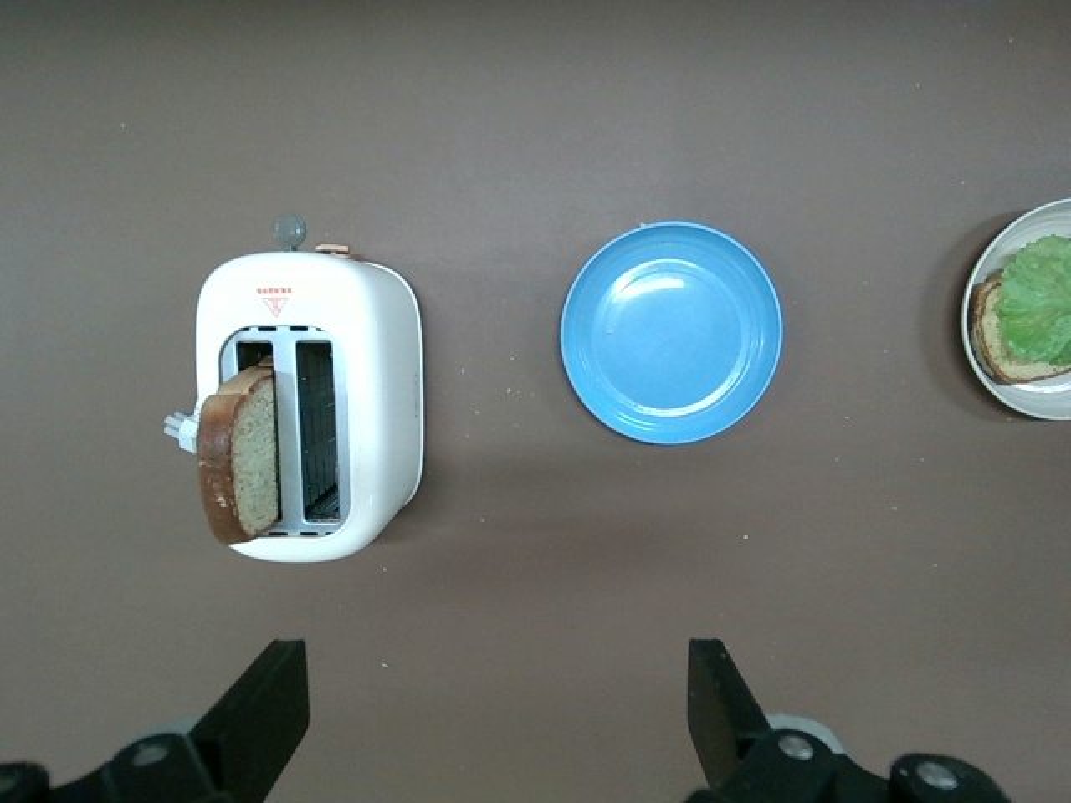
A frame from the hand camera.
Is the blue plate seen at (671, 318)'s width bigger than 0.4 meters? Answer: no
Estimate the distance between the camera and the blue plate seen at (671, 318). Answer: Looks like 0.59 meters.
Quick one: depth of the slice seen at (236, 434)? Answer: The camera is 0.39 meters from the slice seen at (236, 434).
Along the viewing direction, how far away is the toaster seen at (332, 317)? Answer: 0.44 meters, roughly.
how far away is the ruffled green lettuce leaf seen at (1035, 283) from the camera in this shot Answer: Maybe 0.56 meters.
